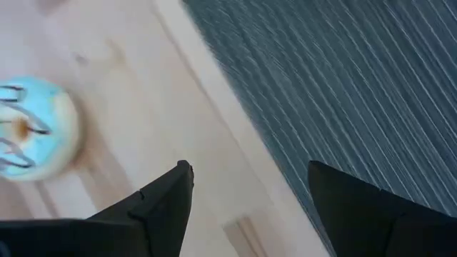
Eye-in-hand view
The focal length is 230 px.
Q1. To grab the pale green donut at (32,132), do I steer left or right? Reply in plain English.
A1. To reach the pale green donut at (32,132), the hand has to go left.

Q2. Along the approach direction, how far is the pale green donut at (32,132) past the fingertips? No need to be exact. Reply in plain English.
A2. Only counting the approach direction, the pale green donut at (32,132) is forward of the fingertip plane by 6 centimeters.

